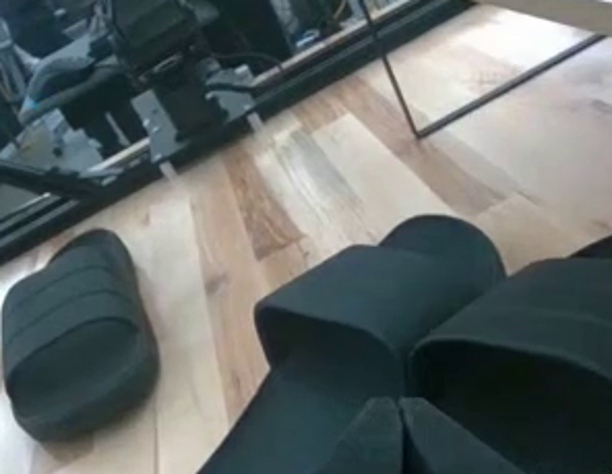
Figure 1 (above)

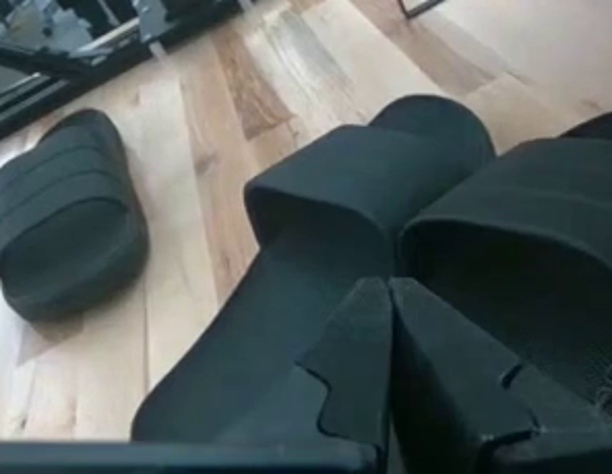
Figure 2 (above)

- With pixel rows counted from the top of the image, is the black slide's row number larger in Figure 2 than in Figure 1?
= no
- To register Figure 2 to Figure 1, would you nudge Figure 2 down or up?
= down
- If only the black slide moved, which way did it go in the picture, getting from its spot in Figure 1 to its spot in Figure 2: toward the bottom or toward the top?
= toward the top
